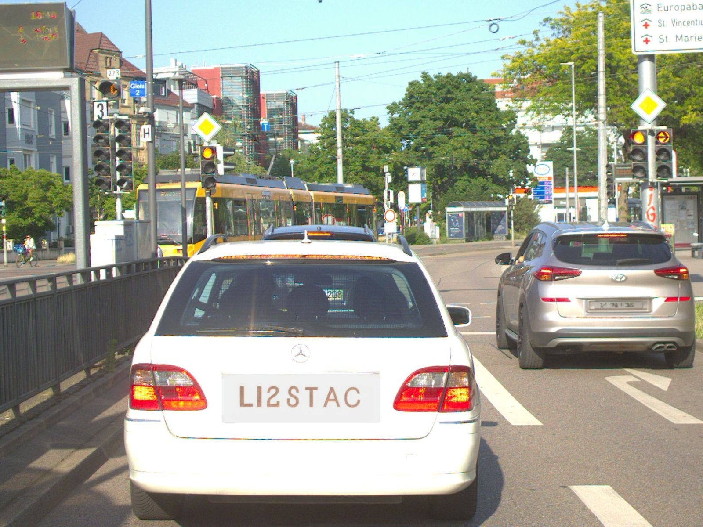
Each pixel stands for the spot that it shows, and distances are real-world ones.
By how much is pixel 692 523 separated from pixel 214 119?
21222mm

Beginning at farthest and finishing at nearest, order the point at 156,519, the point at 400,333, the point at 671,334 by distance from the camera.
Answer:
the point at 671,334 > the point at 156,519 > the point at 400,333

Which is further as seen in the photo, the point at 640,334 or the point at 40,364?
the point at 640,334

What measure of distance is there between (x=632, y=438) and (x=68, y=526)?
484cm

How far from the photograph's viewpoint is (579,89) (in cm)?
7406

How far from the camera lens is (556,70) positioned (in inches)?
2995

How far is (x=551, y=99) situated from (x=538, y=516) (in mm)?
68723

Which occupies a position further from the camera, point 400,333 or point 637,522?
point 637,522

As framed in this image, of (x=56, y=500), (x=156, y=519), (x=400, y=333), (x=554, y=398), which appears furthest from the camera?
(x=554, y=398)

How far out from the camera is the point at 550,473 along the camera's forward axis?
9.62 meters

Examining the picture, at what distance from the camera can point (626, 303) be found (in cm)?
1594

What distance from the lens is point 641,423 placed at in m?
12.2

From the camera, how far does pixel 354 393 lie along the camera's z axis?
6.94 metres

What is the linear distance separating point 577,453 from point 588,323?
540 centimetres

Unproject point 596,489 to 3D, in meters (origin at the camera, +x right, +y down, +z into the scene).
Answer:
(1.47, 1.35, 9.05)

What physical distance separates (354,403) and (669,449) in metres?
4.36

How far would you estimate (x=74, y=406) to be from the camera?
11.3 meters

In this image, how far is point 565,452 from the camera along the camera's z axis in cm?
1054

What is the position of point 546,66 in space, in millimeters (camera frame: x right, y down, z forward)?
(9787, -9874, 75533)

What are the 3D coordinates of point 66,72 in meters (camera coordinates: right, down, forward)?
(-2.64, -1.75, 13.95)

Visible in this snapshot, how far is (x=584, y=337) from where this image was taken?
15.8 m

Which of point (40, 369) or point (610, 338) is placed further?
point (610, 338)

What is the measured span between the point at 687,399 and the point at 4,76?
694 centimetres
